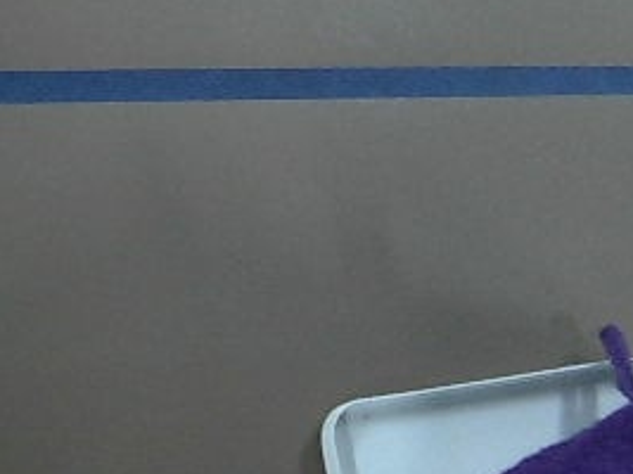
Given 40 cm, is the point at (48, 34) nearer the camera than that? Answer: yes
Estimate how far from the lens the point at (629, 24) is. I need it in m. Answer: 0.385 m
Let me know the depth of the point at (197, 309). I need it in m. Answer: 0.309 m
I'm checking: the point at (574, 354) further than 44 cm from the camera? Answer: no
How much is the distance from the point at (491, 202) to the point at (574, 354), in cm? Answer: 5.2 cm
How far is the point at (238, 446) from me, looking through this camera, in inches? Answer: 11.9 in
